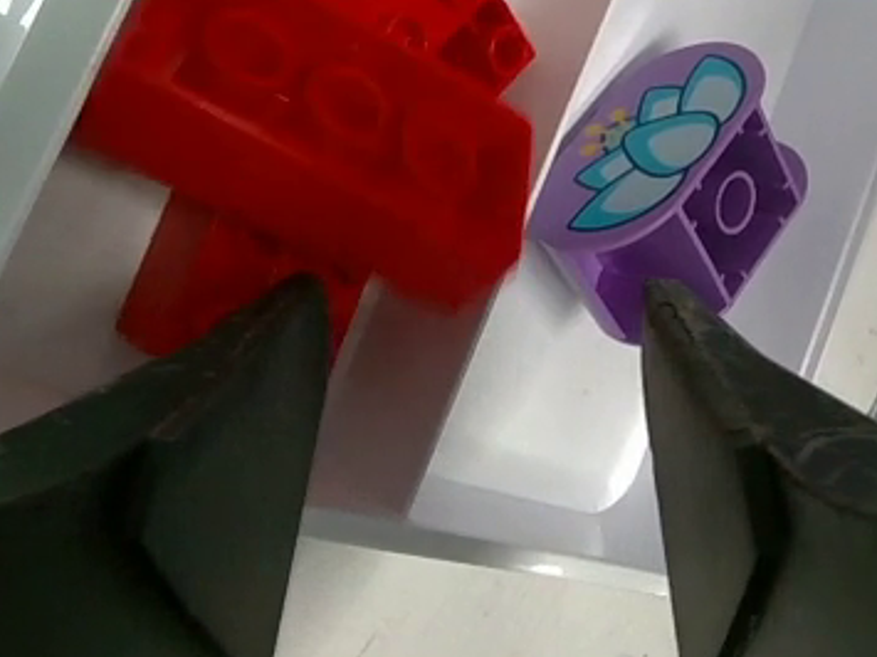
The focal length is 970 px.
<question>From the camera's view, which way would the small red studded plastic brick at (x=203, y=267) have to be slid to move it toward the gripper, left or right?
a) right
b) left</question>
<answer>a)</answer>
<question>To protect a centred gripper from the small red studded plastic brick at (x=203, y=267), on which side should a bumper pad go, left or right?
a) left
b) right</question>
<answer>a)</answer>
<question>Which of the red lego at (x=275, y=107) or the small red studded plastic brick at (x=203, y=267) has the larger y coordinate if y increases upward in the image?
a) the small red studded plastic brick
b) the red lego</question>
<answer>b)</answer>
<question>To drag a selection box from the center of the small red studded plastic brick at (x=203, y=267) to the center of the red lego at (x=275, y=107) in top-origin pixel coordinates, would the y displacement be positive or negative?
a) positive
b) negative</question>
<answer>b)</answer>
